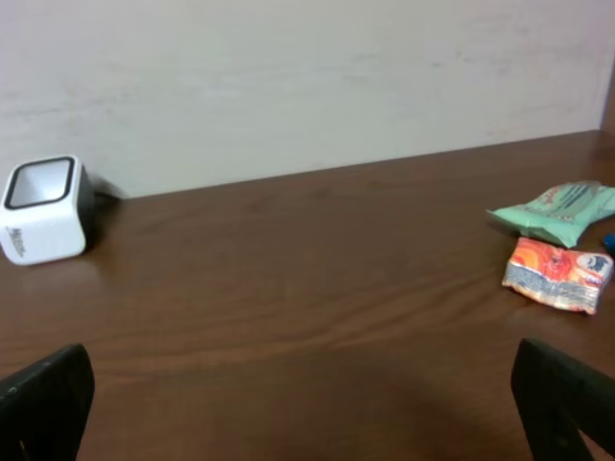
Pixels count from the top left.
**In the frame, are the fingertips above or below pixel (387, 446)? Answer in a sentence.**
The fingertips appear above pixel (387, 446) in the frame.

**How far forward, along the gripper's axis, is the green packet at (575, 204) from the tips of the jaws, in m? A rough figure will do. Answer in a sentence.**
Moving straight along its axis, the tool tip reaches the level of the green packet at (575, 204) after 0.31 meters.

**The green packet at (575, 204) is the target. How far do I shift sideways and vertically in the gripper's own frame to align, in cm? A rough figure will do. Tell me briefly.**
Go 27 centimeters right and 7 centimeters down.

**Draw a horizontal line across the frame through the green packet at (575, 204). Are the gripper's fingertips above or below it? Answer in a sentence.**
In the frame, the gripper's fingertips are below the green packet at (575, 204).

